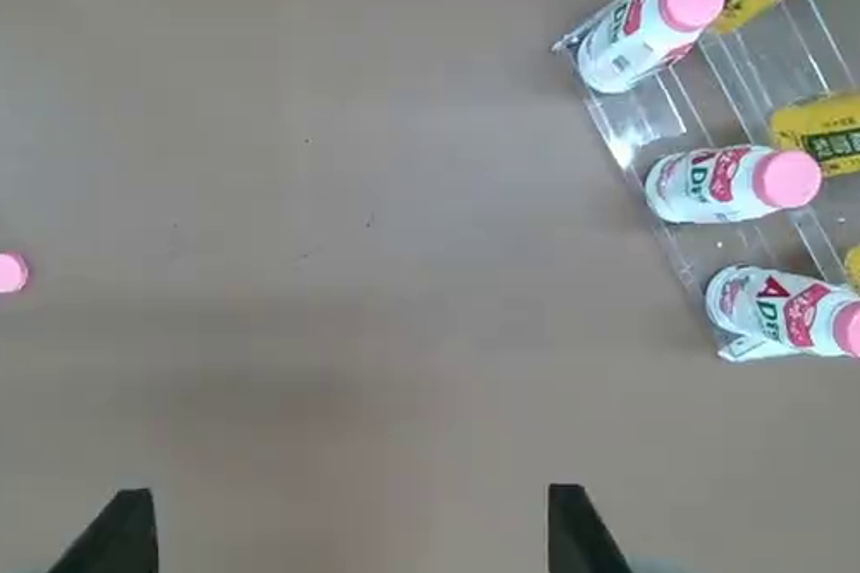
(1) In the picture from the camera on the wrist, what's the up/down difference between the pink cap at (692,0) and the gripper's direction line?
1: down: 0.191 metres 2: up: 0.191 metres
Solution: 2
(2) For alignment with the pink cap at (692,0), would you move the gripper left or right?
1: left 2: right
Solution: 2
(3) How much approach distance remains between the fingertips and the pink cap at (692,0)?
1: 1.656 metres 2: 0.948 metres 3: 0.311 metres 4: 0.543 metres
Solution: 3
